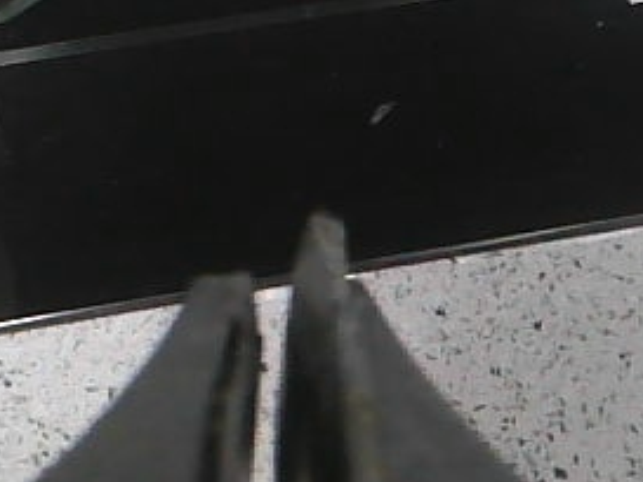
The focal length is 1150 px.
Camera-to-point column 231, row 323 range? No need to be exact. -> 113 mm.
Find the distance between point column 182, row 151 and the camera. No need to be exact. -> 324 mm.
does point column 29, row 27 sit further than 800 mm away from the lens -> No.
Report the point-to-point distance between point column 144, row 128 and point column 432, row 57. No need to be exact. -> 88 mm.
For my depth test, please say which of point column 201, row 316 and point column 144, row 128 is the farther object. -> Point column 144, row 128.
What's the difference between how far point column 432, row 57 is and how far point column 422, row 396 is from the camera? No need to be exact. -> 244 mm.
Checking: how far is point column 201, row 316 from point column 231, row 323? No need to be exact. -> 4 mm.
Measure point column 29, row 27 to point column 422, row 396, straight line. No need to be exact. -> 279 mm.
